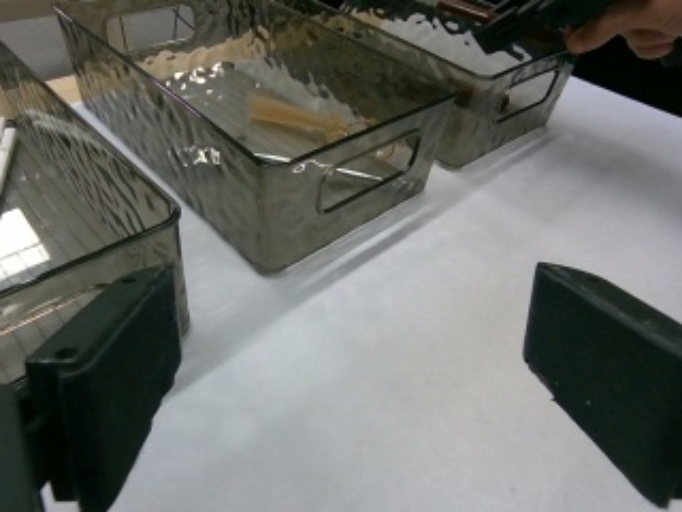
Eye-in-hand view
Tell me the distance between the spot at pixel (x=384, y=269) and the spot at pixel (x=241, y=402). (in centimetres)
~11.7 cm

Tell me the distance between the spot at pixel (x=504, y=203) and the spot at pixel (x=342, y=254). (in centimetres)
~13.8 cm

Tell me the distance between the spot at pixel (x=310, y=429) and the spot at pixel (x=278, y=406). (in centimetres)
~1.8 cm

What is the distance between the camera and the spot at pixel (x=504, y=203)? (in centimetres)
~34.5 cm

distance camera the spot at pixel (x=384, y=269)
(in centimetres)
~28.1 cm

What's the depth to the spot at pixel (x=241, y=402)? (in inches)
~8.2 in

